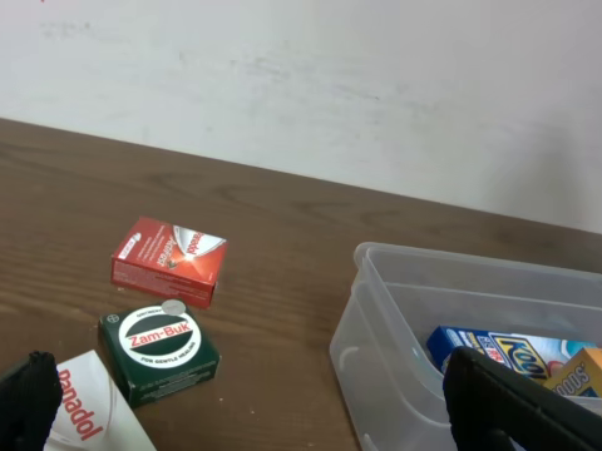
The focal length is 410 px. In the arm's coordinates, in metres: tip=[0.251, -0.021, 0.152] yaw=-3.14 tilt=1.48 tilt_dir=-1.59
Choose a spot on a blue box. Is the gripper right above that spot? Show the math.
Blue box: pixel (533, 356)
Going straight down, the gripper lands: below the picture
Error right in the picture ≈ 0.285 m
Error up in the picture ≈ 0.172 m
Picture right, in the arm's axes = (cos(yaw), sin(yaw)) = (cos(-3.14), sin(-3.14)) = (-1.000, -0.002)
Picture up, in the arm's axes = (-sin(yaw), cos(yaw)) = (0.002, -1.000)
Move = error right × picture right + error up × picture up = 0.285 × (-1.000, -0.002) + 0.172 × (0.002, -1.000) = (-0.285, -0.173) m
Target = tip + move = (0.251, -0.021) + (-0.285, -0.173) = (-0.034, -0.194) m
Length of the move = √((-0.285)² + (-0.173)²) = 0.333 m
Lined up (within 0.02 m)? 0.333 ≥ 0.02, so no
